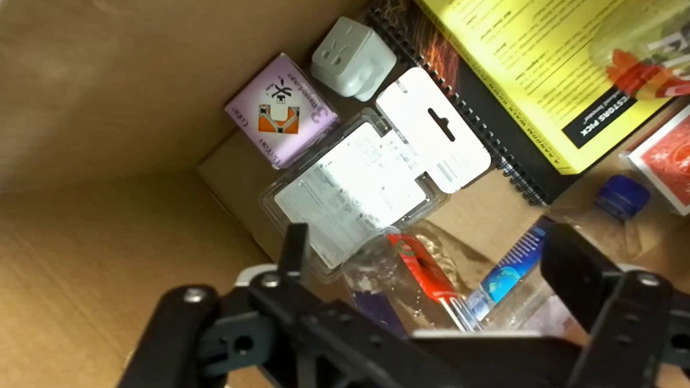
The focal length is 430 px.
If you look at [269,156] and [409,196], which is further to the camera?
[409,196]

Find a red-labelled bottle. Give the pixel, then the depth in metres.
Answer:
[419,267], 0.340 metres

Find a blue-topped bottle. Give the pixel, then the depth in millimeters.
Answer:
[620,204], 311 millimeters

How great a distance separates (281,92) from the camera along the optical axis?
1.039 feet

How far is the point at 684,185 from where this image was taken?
0.329 metres

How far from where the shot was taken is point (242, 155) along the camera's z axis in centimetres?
38.8

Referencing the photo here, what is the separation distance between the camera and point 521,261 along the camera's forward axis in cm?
31.9

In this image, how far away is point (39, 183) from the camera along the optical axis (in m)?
0.223

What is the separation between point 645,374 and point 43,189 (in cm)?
26.4

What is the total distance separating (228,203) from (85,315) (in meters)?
0.207

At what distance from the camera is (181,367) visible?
8.5cm

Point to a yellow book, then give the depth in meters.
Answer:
(528,57), 0.313 meters

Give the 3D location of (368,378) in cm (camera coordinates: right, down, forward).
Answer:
(0.4, 3.3, 7.7)

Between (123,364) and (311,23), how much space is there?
244 mm

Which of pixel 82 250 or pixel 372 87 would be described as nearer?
pixel 82 250

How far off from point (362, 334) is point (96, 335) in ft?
0.524

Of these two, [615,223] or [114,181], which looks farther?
[615,223]

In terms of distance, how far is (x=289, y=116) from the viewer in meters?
0.318

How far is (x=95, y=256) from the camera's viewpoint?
0.225m

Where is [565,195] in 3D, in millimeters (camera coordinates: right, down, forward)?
(177, 1, 345)
